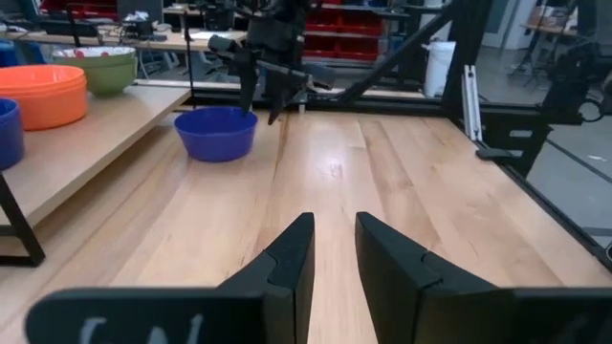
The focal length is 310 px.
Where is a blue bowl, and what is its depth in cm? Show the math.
Location: (224, 143)
Endpoints: (179, 134), (253, 134)
Size in the image = 253 - 179 = 74 px
Physical size ≈ 10.1 cm
Depth = focal length × physical size / size in the image = 310 × 10.1 / 74 = 42.3 cm
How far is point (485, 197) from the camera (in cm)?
39.7
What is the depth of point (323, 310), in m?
0.244
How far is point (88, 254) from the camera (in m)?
0.280
